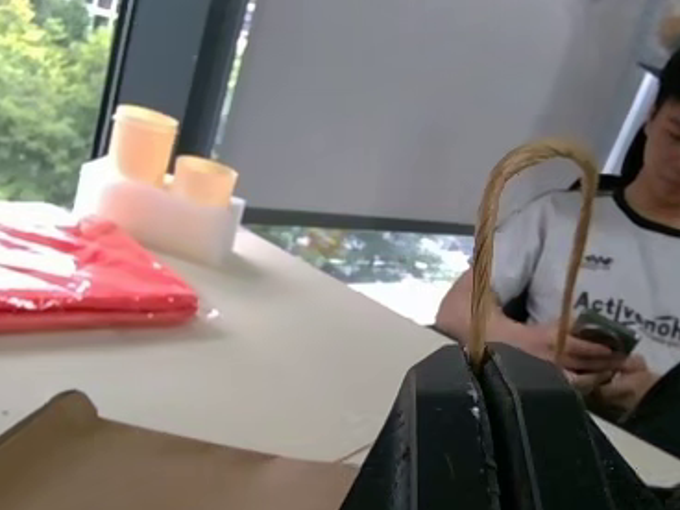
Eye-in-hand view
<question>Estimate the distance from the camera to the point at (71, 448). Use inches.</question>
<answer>14.5 in.</answer>
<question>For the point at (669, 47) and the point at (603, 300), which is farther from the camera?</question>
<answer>The point at (669, 47).</answer>
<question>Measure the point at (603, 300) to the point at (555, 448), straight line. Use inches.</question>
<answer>37.5 in.</answer>
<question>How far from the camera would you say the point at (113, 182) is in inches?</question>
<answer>28.2 in.</answer>
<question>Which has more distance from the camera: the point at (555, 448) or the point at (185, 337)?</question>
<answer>The point at (185, 337).</answer>
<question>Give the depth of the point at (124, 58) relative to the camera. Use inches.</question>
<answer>44.1 in.</answer>
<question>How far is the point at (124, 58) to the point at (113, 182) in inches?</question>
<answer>18.4 in.</answer>
